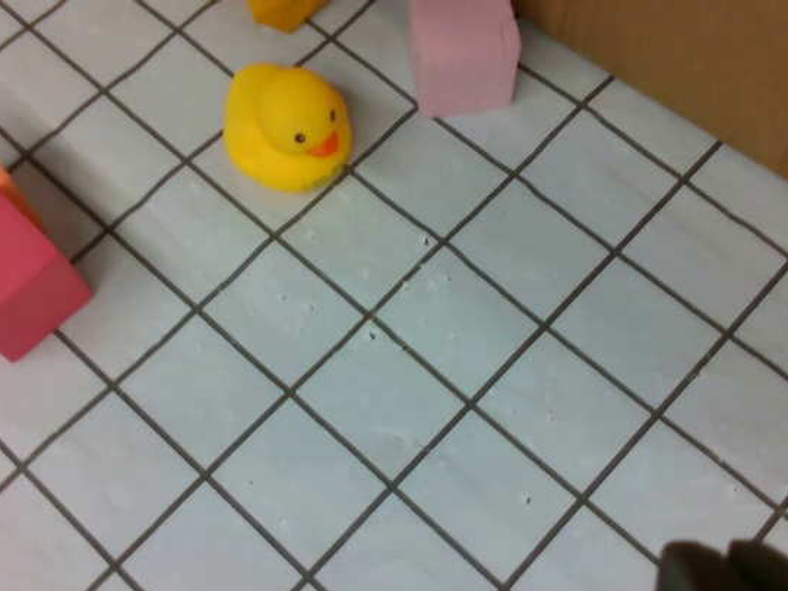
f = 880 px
Prompt: How much is the width of the yellow duck at pixel column 287, row 125? Report lengths in centimetres.
Response: 4.7

Prompt: I'd like to know the distance between the pink cube at pixel column 465, row 40 and the yellow duck at pixel column 287, row 125. Report lengths in centimetres.
Response: 7.1

Prompt: If I'm looking through this camera, how far away is the pink cube at pixel column 465, row 40? Report lengths in centimetres.
Response: 31.3

